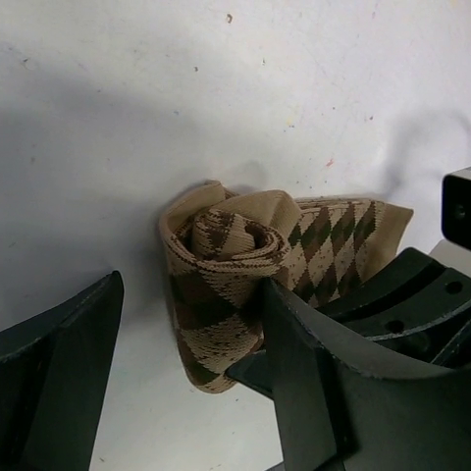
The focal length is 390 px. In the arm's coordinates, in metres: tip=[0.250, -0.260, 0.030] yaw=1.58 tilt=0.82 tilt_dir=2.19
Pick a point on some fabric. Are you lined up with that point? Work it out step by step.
Fabric: at (228, 240)
Spot straight below the gripper: (190, 283)
Error right in the picture ≈ 0.013 m
Error up in the picture ≈ 0.017 m
Picture right, in the arm's axes = (cos(yaw), sin(yaw)) = (cos(1.58), sin(1.58)) = (-0.009, 1.000)
Picture up, in the arm's axes = (-sin(yaw), cos(yaw)) = (-1.000, -0.009)
Move = error right · picture right + error up · picture up = 0.013 · (-0.009, 1.000) + 0.017 · (-1.000, -0.009) = (-0.017, 0.013) m
New position = tip + move = (0.250, -0.260) + (-0.017, 0.013) = (0.233, -0.247) m
Length of the move = √((-0.017)² + 0.013²) = 0.021 m
Lined up (within 0.02 m)? 0.021 ≥ 0.02, so no
